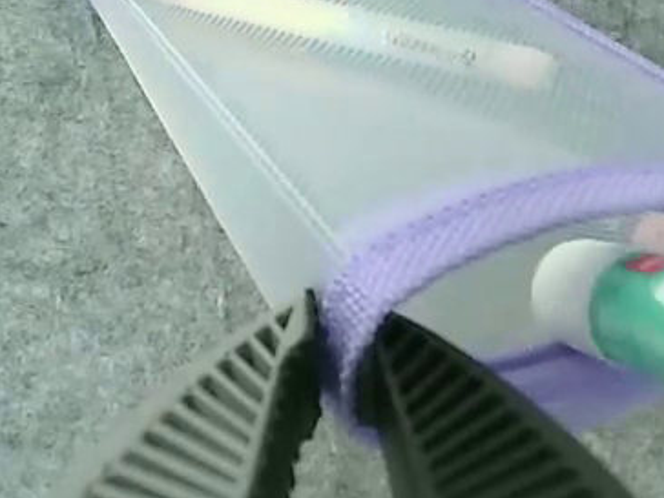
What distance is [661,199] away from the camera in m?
0.14

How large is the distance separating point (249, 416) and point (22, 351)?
19.4cm

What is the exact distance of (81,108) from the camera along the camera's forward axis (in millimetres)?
284

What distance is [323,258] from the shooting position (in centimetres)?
14.3

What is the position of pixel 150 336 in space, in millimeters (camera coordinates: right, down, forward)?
(-60, 29, 283)

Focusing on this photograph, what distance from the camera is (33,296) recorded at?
27.9 cm

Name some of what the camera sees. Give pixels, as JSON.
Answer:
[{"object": "translucent pouch", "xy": [411, 114]}, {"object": "pale yellow pen", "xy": [340, 20]}]

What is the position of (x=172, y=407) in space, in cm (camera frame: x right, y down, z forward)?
(-2.0, 2.0, 10.7)

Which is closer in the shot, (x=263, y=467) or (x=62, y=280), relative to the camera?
(x=263, y=467)

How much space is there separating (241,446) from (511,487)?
0.104 feet

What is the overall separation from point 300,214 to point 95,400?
155 mm

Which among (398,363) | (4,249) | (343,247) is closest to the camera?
(398,363)

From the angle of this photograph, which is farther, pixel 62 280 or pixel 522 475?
pixel 62 280

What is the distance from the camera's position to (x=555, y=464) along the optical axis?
0.09 metres

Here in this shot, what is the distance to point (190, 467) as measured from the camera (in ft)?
0.32

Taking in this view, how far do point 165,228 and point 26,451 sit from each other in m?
0.08

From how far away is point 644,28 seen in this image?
317 mm

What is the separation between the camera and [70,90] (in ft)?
0.93
